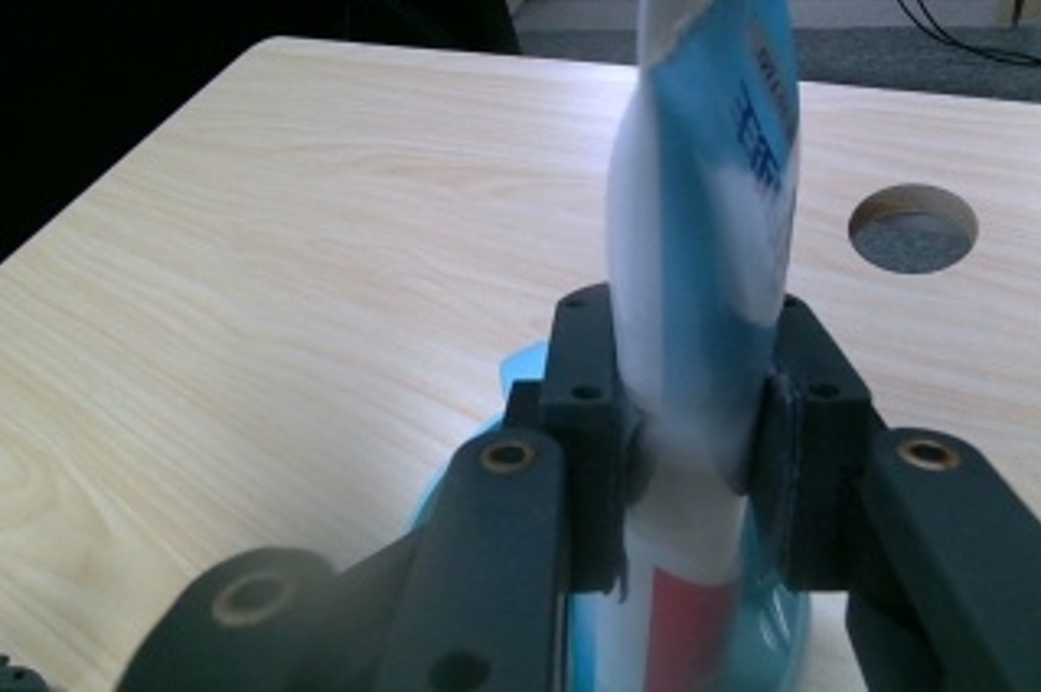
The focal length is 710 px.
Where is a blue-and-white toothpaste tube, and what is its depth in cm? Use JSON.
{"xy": [703, 174], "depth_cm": 6.7}
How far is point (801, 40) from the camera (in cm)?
144.8
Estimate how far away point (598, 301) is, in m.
0.10
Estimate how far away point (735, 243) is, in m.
0.07
